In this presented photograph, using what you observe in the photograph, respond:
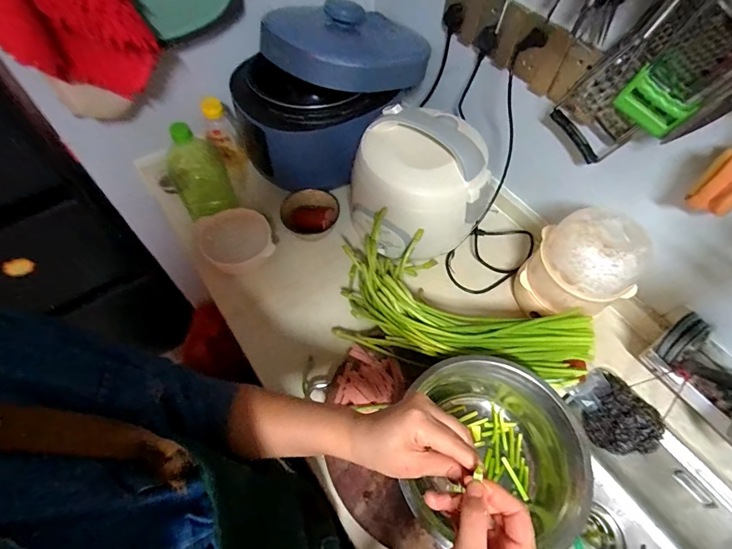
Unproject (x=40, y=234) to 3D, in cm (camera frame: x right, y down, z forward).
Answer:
(-81.0, -9.9, 97.6)

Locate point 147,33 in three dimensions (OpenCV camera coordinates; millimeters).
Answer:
(-344, -380, 617)

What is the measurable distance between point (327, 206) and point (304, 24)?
0.324 m

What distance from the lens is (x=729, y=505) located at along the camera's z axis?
23.07 inches

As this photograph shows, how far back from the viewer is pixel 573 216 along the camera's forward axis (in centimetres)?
59.6

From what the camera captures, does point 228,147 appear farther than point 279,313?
Yes

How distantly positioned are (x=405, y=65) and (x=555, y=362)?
55.9cm

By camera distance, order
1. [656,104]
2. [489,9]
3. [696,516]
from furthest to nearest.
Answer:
[696,516] > [489,9] > [656,104]

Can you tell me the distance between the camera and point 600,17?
489 millimetres

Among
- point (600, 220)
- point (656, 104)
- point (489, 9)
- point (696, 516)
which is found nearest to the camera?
point (656, 104)

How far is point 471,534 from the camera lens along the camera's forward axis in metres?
0.292

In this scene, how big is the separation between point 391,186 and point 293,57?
0.965 ft

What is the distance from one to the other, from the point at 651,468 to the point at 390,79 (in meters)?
0.818

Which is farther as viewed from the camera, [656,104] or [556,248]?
[556,248]

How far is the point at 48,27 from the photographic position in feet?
1.999

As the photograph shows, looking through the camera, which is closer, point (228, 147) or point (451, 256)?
point (451, 256)

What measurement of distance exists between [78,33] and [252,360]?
56.7 cm

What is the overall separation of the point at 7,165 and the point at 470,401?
41.28 inches

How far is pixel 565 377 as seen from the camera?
0.596 meters

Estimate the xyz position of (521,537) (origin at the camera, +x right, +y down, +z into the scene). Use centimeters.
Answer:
(11.9, 20.1, 29.9)

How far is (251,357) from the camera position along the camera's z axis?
67.7 cm

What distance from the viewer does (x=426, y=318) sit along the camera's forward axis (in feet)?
1.932

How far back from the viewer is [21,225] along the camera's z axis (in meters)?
0.940
